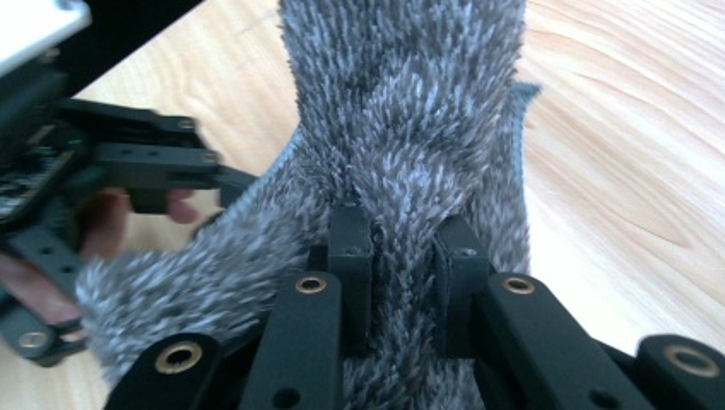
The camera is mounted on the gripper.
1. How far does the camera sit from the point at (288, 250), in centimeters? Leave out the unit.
9.8
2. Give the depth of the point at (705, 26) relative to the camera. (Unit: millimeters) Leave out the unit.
222
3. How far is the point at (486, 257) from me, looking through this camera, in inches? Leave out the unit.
2.9
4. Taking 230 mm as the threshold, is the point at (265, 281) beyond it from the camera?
no
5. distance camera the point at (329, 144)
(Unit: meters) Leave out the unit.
0.094
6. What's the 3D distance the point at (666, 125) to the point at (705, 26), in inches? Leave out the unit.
2.9
